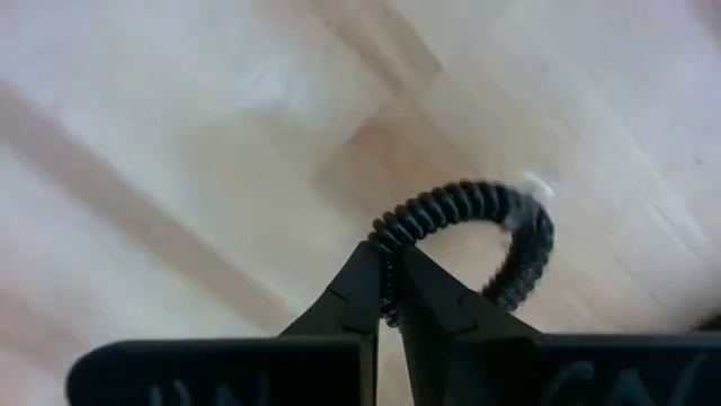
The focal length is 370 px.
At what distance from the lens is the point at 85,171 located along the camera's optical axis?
12.4cm

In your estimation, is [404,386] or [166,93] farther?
[404,386]

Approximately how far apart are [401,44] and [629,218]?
10.0 centimetres

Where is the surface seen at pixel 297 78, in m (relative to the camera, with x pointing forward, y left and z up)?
(0.113, 0.019, 0.038)

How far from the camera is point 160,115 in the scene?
4.60 inches

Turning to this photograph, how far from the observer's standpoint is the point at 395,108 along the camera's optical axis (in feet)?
0.38

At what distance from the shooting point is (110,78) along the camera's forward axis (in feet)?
0.37

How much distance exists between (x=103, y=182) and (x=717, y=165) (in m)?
0.21

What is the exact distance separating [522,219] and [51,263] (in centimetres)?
17.2

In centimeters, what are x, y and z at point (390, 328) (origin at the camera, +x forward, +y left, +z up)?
(14.6, -1.3, -5.1)

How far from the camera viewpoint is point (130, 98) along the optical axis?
0.378 feet

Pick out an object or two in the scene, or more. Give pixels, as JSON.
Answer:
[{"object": "dark coiled ring", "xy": [479, 230]}]

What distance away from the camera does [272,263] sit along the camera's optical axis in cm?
13.6

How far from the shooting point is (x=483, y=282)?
0.14 metres

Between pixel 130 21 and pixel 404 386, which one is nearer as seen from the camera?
pixel 130 21

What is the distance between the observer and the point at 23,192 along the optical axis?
127 mm

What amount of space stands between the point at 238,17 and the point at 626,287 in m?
0.17
